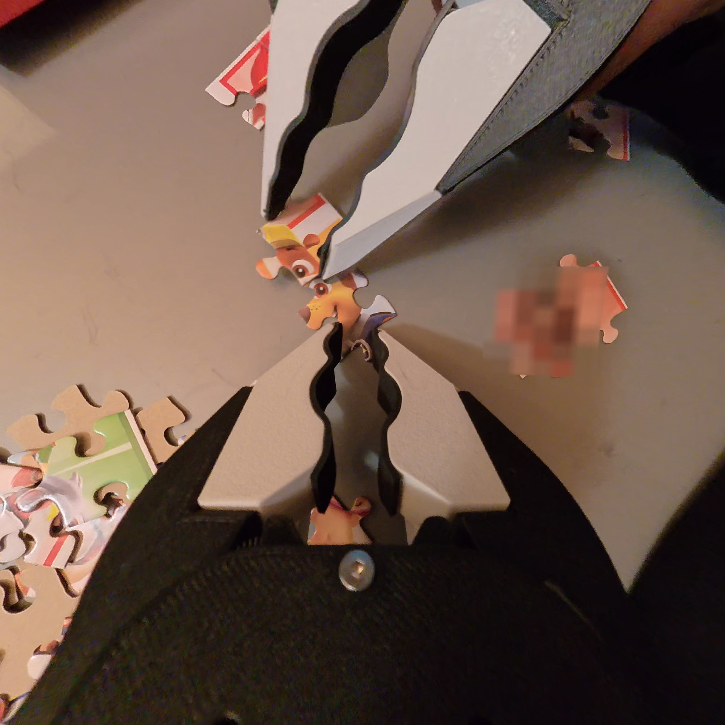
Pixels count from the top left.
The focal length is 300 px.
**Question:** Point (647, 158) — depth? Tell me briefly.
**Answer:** I'd say 18.5 cm.

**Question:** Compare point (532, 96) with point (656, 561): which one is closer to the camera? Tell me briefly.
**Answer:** Looks like point (532, 96).

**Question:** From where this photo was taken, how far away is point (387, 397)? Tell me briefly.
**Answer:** 10.8 cm.

